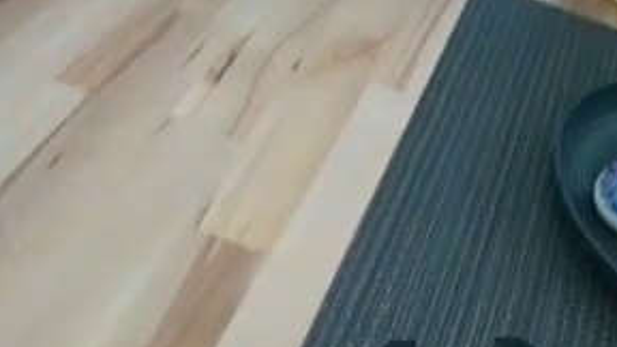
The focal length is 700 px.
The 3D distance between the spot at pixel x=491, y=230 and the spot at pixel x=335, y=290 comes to 0.09 meters.
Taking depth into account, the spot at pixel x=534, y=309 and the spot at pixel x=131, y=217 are 0.20 meters apart.
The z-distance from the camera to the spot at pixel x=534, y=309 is 0.33 meters.
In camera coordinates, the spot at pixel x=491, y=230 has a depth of 0.36 meters.
